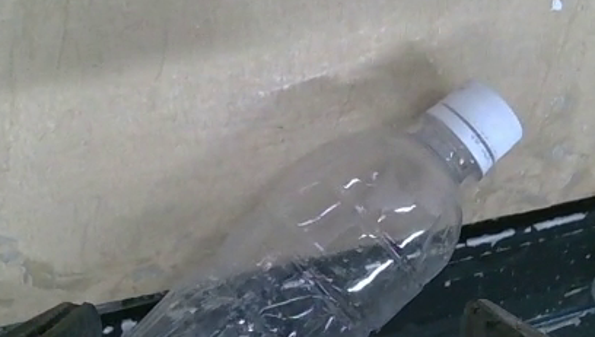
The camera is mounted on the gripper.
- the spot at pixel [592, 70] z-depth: 27.6 centimetres
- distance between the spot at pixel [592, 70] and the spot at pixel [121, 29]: 19.9 centimetres
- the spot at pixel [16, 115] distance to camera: 21.3 centimetres
